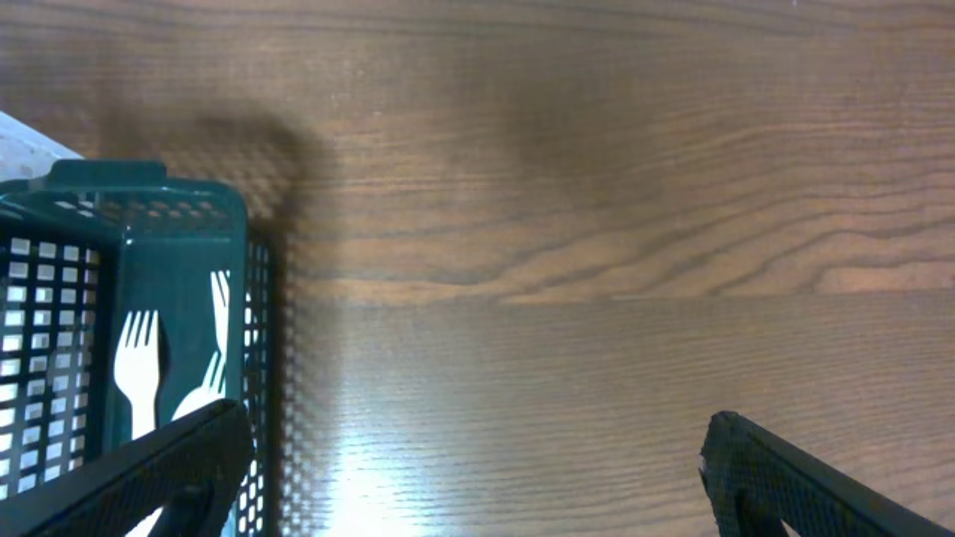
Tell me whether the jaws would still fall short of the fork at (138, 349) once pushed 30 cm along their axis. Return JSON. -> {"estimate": false}
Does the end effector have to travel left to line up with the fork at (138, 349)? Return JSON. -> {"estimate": true}
